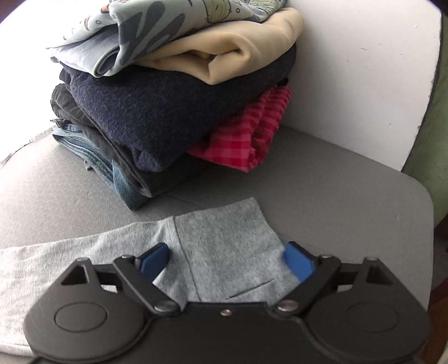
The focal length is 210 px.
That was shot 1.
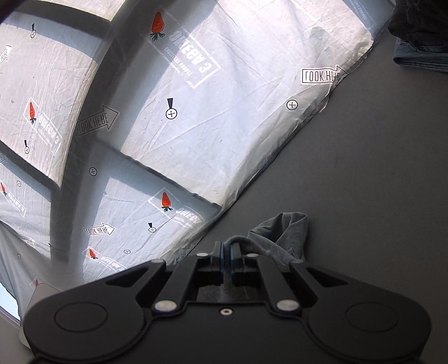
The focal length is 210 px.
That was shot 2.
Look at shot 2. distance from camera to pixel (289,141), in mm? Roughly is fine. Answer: Approx. 513mm.
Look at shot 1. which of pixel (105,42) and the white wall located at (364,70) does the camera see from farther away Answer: The white wall located at (364,70).
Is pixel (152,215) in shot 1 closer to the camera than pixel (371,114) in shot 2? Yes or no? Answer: Yes.
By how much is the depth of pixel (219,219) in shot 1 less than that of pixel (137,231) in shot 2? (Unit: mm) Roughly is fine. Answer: 516mm.
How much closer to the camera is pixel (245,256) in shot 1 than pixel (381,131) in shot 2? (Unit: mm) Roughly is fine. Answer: 130mm.
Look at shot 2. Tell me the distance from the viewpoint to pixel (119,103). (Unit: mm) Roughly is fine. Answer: Approx. 426mm.
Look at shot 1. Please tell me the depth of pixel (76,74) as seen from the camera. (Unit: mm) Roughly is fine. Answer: Approx. 138mm.
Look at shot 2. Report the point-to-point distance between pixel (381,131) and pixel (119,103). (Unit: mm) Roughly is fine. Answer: Approx. 562mm.
